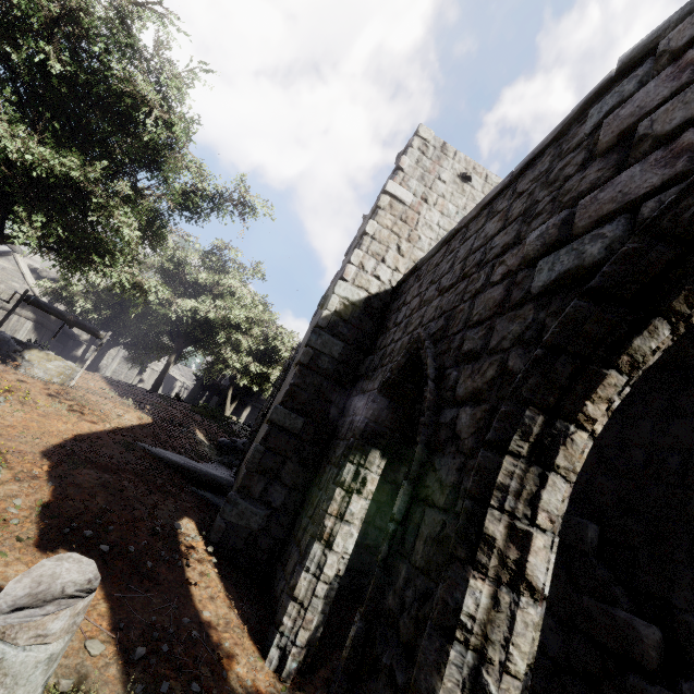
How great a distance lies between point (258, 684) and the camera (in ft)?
12.0

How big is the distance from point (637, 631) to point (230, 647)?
422cm

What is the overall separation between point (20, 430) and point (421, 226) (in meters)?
8.69

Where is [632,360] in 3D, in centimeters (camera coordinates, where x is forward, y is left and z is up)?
(188, -154, -7)

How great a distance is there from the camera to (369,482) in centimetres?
464

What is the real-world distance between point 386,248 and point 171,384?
46606 millimetres

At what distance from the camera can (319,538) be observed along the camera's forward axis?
14.3 feet

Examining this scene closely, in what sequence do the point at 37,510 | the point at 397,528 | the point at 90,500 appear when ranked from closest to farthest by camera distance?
the point at 397,528 → the point at 37,510 → the point at 90,500

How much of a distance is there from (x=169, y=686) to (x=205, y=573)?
71.4 inches

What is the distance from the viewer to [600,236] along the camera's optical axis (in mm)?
2195

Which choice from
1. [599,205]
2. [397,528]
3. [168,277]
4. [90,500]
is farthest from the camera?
[168,277]

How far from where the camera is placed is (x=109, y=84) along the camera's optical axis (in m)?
5.55

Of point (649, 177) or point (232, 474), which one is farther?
point (232, 474)

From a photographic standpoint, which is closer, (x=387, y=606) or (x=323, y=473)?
(x=387, y=606)

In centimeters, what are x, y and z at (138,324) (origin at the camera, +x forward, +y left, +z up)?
(1943, 1158, 128)

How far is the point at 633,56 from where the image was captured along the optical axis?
2.89 metres

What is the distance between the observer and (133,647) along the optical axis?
3.30 m

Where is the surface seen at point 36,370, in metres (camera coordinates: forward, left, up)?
(8.64, 7.68, -0.59)

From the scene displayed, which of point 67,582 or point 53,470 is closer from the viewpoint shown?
point 67,582

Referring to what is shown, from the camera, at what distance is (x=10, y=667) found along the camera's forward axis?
212 cm

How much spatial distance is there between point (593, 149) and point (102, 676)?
593cm

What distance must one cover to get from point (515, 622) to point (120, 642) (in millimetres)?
3639

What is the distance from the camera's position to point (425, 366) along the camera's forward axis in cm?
384
